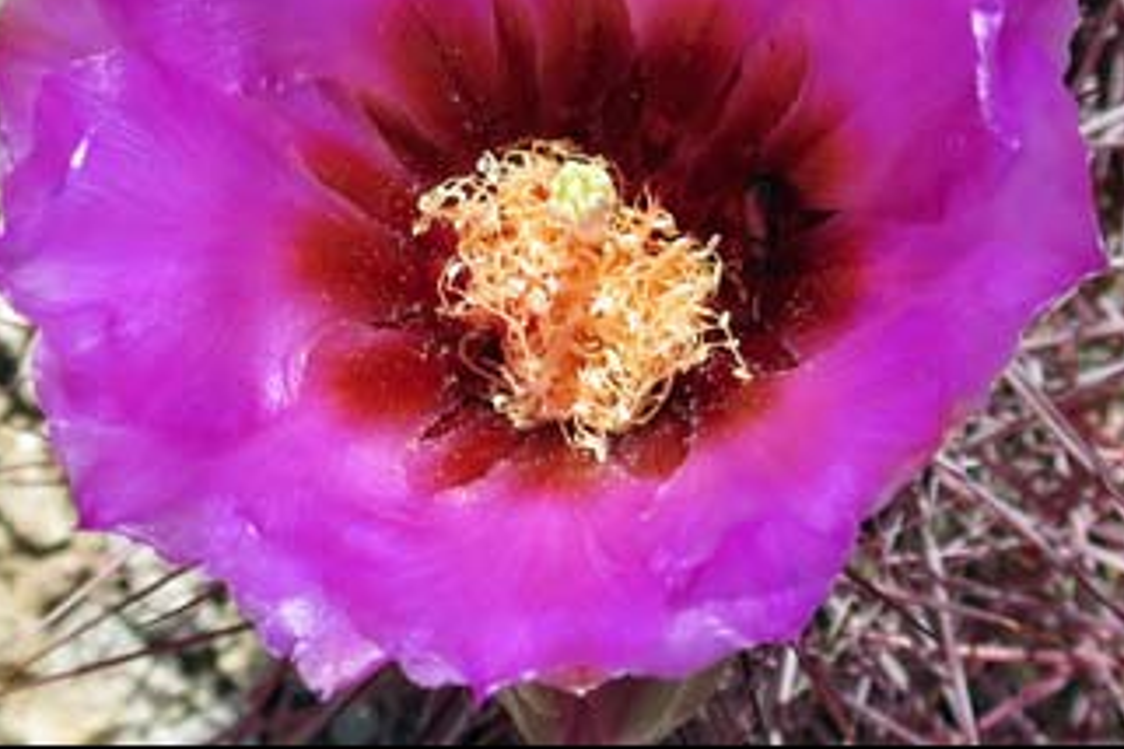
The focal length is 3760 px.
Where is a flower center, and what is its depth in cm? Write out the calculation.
Pixel: (576, 288)
Edges: (470, 173), (667, 393)
Span in pixels = sqrt((667 - 470)^2 + (393 - 173)^2) = 295 px
Actual span ≈ 1.7 cm
Depth = focal length * actual span / span in pixels = 3760 * 1.7 / 295 = 21.7 cm
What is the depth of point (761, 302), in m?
0.225
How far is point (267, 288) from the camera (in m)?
0.218
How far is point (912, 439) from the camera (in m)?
0.195
